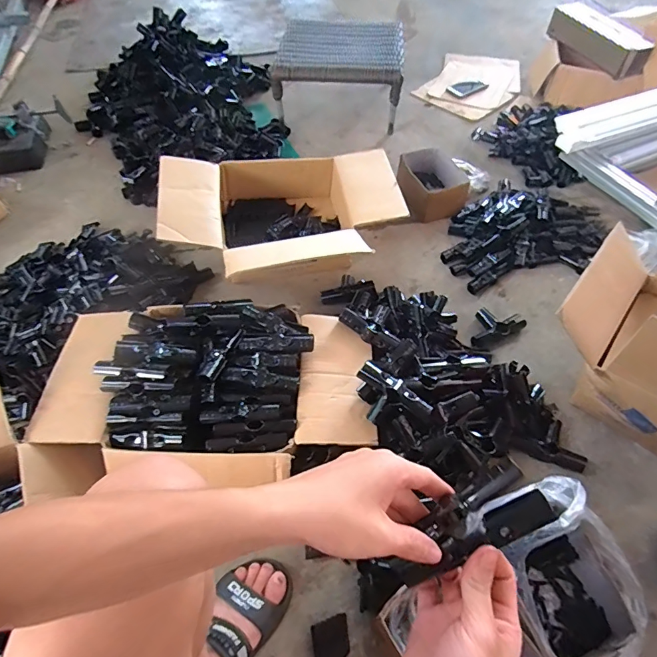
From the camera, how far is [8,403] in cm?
85.7

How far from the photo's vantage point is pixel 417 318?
859 millimetres

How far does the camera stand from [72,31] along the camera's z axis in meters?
2.029

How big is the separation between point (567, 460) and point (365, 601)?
0.449 meters

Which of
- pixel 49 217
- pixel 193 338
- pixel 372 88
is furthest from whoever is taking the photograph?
pixel 372 88

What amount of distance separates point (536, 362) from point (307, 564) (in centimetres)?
64.2

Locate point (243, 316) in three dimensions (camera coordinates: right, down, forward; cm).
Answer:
(-16.3, -2.2, 81.5)

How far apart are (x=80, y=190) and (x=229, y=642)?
1.266m

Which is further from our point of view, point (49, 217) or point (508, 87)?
point (508, 87)

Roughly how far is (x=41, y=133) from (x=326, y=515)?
1.636 meters

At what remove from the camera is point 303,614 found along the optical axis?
0.669 m

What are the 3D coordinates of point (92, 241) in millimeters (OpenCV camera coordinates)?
(-605, -222, 1096)

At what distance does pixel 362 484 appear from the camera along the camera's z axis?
0.313 metres

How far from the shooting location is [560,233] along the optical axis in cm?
113.3

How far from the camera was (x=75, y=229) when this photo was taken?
1154mm

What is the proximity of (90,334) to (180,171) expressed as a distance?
0.441 meters

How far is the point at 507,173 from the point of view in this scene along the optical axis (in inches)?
54.89

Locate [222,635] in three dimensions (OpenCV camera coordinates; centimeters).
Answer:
(-14.5, 41.9, 58.4)

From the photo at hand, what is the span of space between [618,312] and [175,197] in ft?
3.163

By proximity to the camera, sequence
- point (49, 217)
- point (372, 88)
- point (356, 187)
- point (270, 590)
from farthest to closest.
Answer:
point (372, 88)
point (49, 217)
point (356, 187)
point (270, 590)

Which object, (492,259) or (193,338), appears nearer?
(193,338)

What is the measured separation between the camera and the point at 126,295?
96.4cm

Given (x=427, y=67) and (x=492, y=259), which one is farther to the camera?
(x=427, y=67)
